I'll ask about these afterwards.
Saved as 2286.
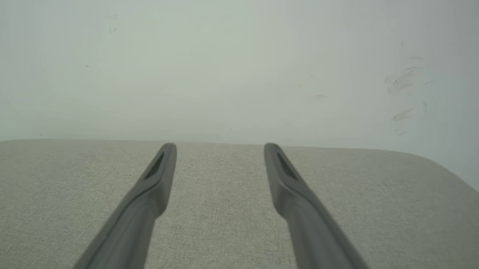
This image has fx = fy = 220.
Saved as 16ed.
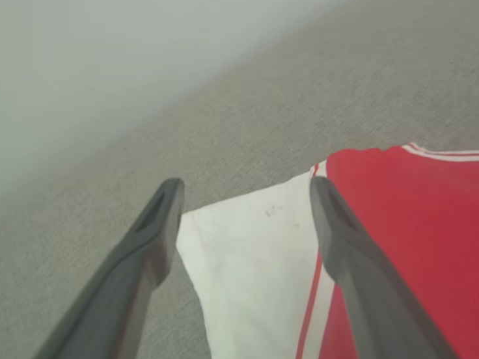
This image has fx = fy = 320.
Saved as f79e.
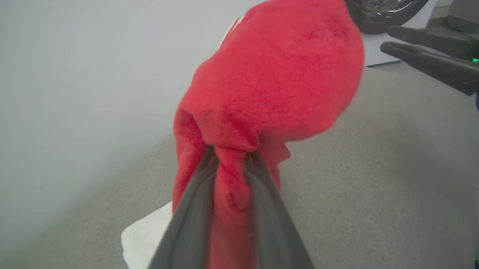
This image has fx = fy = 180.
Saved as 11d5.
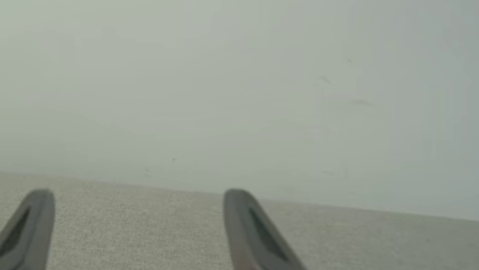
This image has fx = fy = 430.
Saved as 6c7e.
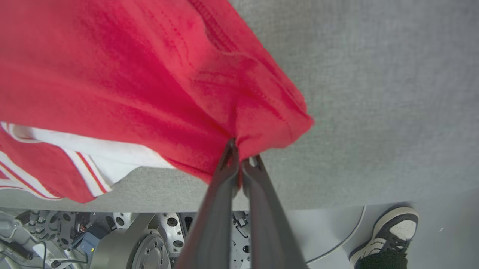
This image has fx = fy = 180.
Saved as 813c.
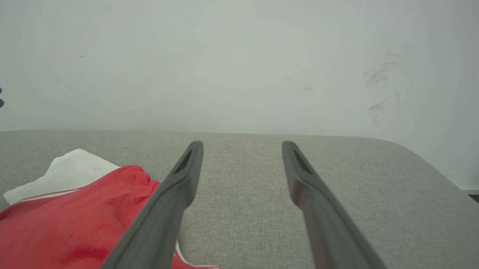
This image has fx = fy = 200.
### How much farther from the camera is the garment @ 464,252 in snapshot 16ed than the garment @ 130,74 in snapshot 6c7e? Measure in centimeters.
7 cm

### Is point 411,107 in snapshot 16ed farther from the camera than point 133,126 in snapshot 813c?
no

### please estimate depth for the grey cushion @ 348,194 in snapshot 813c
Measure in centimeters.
about 27 cm

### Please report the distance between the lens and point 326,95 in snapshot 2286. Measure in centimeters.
about 59 cm

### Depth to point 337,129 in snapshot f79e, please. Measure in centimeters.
about 34 cm

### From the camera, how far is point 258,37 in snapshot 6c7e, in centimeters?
about 11 cm

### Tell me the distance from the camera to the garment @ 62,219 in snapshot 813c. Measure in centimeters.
about 18 cm

